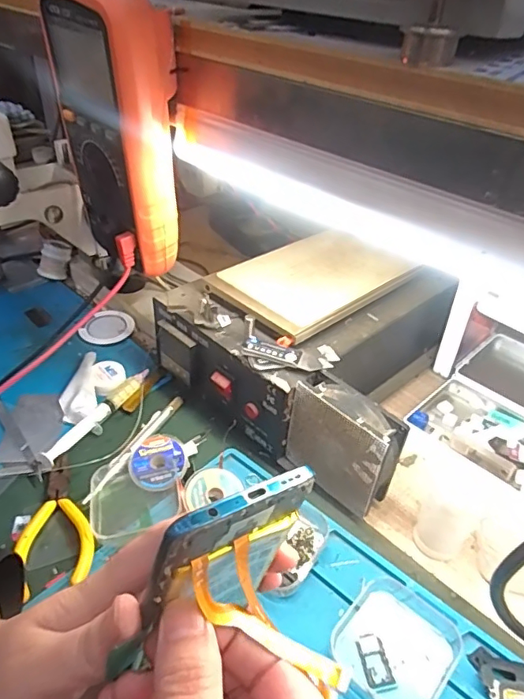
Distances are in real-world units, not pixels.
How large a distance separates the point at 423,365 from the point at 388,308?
10.0cm

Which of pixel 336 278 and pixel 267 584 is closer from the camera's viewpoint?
pixel 267 584

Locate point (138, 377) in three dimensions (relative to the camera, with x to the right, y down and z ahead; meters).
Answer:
(-0.116, 0.026, 0.490)

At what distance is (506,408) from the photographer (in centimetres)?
49.4

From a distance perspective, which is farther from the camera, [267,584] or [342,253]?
[342,253]

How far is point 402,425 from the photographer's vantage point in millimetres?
352

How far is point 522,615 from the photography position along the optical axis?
342 mm

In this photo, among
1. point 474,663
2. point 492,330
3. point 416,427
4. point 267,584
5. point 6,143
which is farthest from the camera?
point 492,330

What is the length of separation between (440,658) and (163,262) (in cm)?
31.9

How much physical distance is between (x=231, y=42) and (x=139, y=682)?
1.003 ft

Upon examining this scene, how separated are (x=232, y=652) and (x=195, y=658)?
24 mm

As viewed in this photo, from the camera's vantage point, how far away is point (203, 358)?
17.45 inches

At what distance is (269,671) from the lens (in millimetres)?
190

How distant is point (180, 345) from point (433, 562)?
0.861 ft

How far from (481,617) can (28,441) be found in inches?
14.15

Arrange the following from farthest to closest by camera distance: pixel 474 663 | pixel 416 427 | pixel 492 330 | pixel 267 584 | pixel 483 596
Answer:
pixel 492 330, pixel 416 427, pixel 483 596, pixel 474 663, pixel 267 584

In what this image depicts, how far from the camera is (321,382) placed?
0.388m

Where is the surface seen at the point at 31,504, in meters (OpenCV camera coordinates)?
(-0.172, 0.116, 0.388)

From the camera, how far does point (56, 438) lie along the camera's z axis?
16.92 inches

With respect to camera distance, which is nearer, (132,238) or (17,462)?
(132,238)

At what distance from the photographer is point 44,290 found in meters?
0.620

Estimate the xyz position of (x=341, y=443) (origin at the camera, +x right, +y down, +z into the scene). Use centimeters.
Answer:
(5.6, 6.6, 36.7)

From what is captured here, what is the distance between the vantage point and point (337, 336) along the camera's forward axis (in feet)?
1.410
